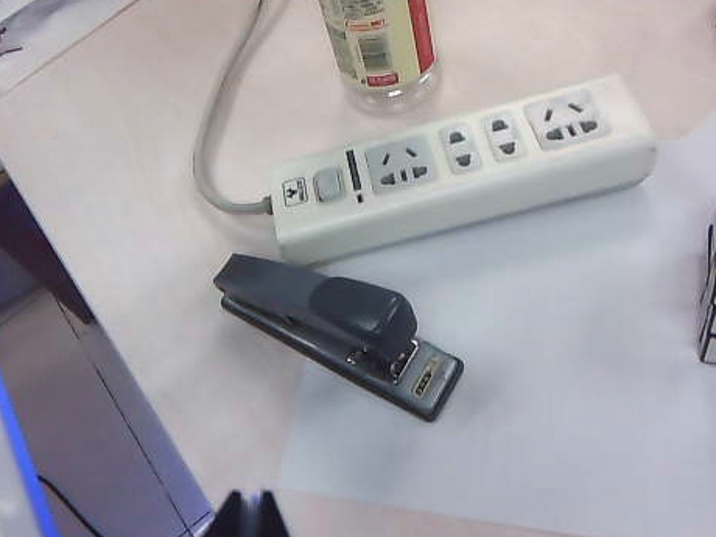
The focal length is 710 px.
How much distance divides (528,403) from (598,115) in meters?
0.151

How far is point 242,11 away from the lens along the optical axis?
0.545 m

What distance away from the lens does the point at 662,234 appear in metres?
0.363

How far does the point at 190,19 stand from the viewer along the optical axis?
55.4cm

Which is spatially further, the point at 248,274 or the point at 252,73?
the point at 252,73

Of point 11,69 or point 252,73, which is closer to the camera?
point 252,73

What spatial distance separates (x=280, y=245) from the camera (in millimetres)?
373

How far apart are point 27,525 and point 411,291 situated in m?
0.222

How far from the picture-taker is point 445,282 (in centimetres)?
37.4

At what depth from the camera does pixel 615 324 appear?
34.3cm

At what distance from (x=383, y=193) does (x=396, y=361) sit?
3.47 inches

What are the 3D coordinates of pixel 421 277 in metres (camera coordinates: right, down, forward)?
(0.033, 0.005, 0.378)

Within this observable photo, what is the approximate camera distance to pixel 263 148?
45.6 cm

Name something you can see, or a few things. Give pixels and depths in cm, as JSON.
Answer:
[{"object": "button", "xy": [330, 184], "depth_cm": 37.8}, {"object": "power strip", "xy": [463, 165], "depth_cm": 36.8}]

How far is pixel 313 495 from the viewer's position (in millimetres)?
328

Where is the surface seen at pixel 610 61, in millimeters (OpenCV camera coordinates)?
(153, -126, 433)

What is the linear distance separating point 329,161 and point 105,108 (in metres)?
0.222

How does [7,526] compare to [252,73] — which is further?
[252,73]
